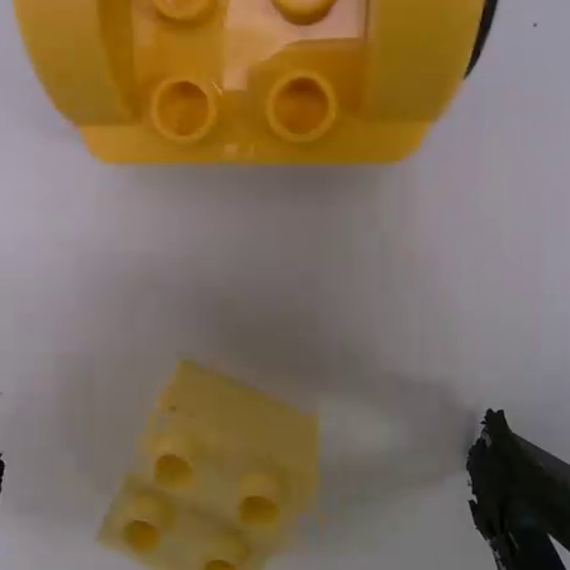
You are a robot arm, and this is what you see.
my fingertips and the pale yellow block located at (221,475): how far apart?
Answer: 6 millimetres.
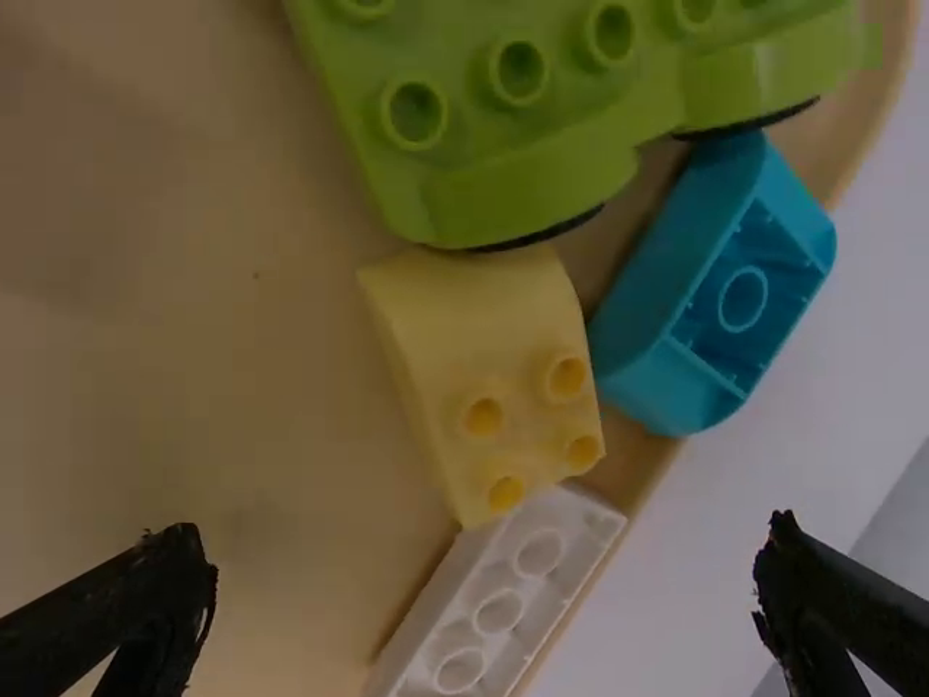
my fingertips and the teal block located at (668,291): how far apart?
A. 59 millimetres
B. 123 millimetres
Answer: A. 59 millimetres
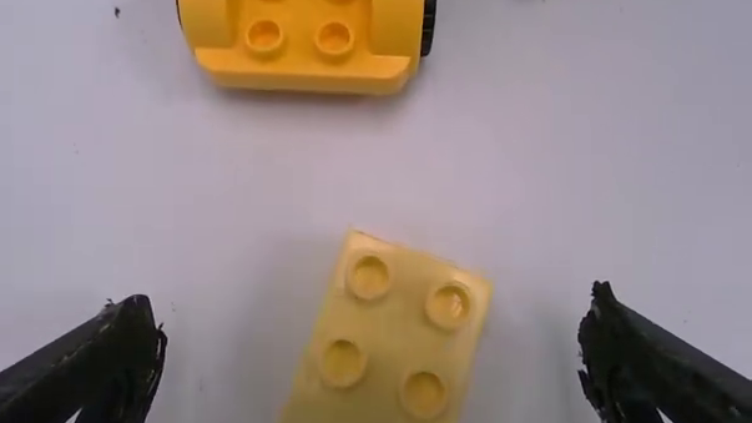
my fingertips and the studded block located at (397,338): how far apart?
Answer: 7 millimetres.
